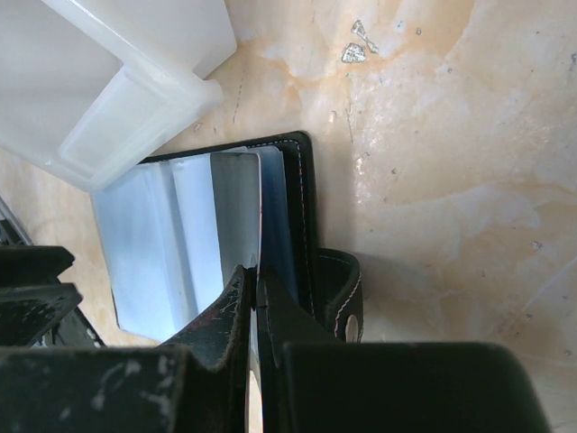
The direct distance between the surface at [142, 143] and the credit card near [236, 207] works out to 4.5 cm.
The direct distance between the surface at [526, 111] and the surface at [475, 144] works out to 1.3 cm.
The direct distance between the surface at [226, 302] and the surface at [492, 30] works out to 9.3 cm.
The direct distance between the surface at [421, 262] and the surface at [426, 23] works out to 6.5 cm.
